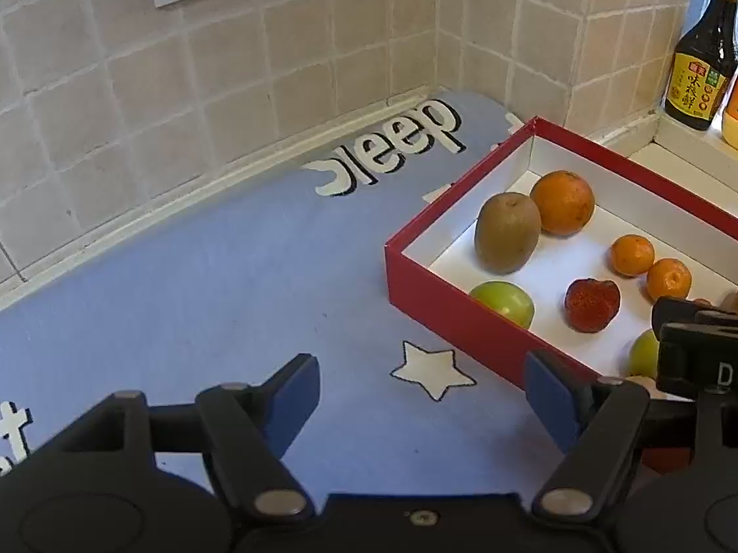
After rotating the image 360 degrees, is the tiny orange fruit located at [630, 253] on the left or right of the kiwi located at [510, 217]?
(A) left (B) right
B
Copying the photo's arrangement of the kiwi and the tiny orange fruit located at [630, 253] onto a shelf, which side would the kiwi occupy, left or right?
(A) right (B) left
B
